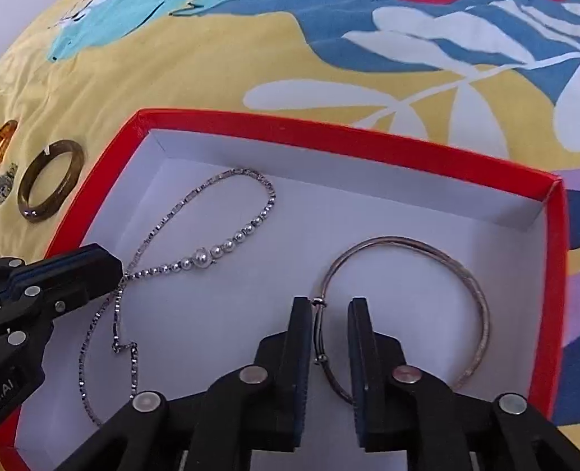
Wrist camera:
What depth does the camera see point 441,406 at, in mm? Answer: 63 mm.
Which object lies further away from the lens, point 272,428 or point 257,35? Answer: Point 257,35.
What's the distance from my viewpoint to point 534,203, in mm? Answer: 109 mm.
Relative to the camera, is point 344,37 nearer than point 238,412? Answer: No.
